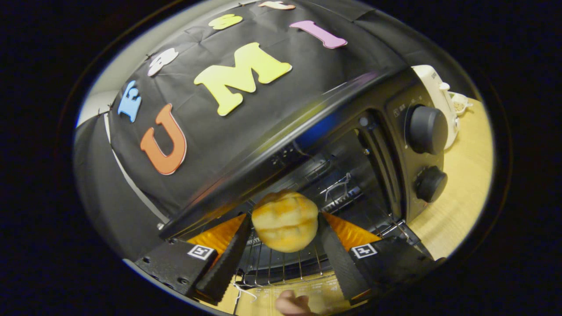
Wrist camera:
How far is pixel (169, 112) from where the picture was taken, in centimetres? Approximately 45.1 centimetres
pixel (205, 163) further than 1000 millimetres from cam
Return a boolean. False
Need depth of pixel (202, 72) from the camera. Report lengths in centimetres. Approximately 43.2 centimetres
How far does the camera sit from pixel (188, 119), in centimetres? Approximately 46.1 centimetres
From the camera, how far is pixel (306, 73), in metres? Approximately 0.418 metres
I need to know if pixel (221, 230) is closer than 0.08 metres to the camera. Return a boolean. False
